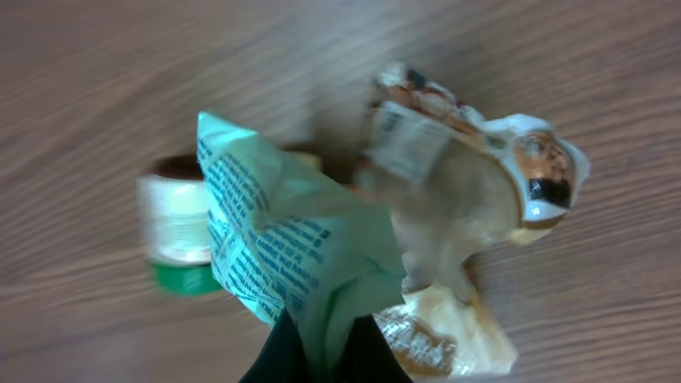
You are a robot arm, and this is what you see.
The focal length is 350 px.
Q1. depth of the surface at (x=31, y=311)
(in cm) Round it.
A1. 34 centimeters

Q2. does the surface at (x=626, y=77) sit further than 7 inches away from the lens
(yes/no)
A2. yes

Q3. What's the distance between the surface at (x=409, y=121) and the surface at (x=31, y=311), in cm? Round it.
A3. 41 centimeters

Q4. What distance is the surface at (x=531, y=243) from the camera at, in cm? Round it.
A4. 26 centimeters

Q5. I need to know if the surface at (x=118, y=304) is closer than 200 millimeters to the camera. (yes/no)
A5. no

